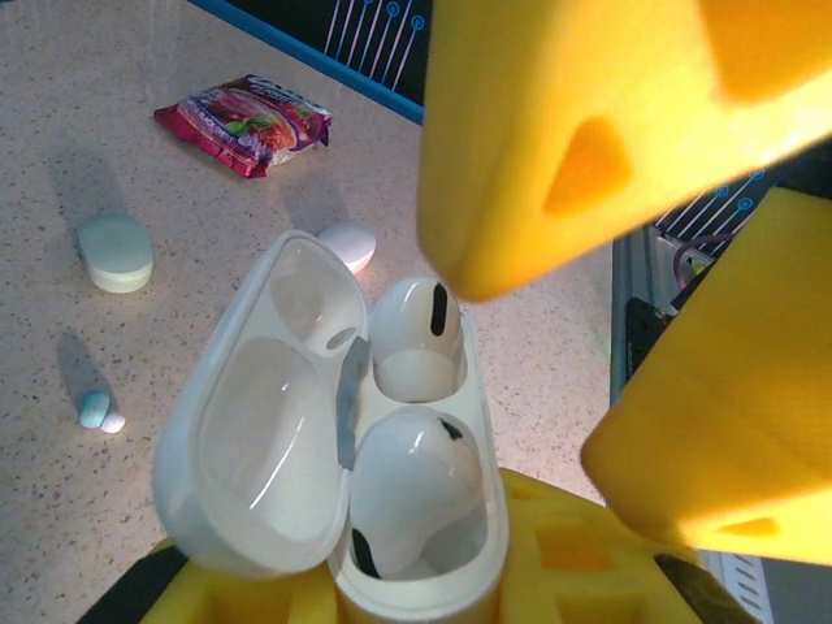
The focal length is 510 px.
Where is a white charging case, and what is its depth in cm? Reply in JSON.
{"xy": [250, 475], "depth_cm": 5.1}
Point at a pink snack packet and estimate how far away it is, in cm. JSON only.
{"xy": [250, 122], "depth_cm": 45.0}
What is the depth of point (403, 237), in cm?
49.6
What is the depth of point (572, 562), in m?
0.065
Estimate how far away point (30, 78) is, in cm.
44.7
